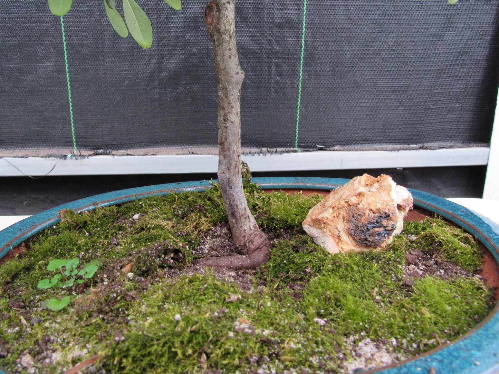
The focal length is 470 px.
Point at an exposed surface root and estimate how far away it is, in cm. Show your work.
Location: (236, 261)
Endpoints: (192, 264), (269, 256)
Size in pixels = sqrt((269 - 192)**2 + (264 - 256)**2) = 77 px
Actual size ~ 6.0 cm
Distance from the camera = focal length * actual size / size in pixels = 470 * 6.0 / 77 = 36.6 cm
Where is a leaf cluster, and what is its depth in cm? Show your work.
Location: (67, 278)
Endpoints: (42, 303), (98, 259)
Size in pixels = sqrt((98 - 42)**2 + (303 - 259)**2) = 71 px
Actual size ~ 5.0 cm
Distance from the camera = focal length * actual size / size in pixels = 470 * 5.0 / 71 = 33.1 cm
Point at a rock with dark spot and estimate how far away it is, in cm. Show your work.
Location: (359, 215)
Endpoints: (308, 234), (411, 196)
Size in pixels = sqrt((411 - 308)**2 + (234 - 196)**2) = 110 px
Actual size ~ 8.4 cm
Distance from the camera = focal length * actual size / size in pixels = 470 * 8.4 / 110 = 35.9 cm
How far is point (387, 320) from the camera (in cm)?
30.2
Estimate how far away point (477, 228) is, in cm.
37.7
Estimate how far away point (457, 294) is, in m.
0.318
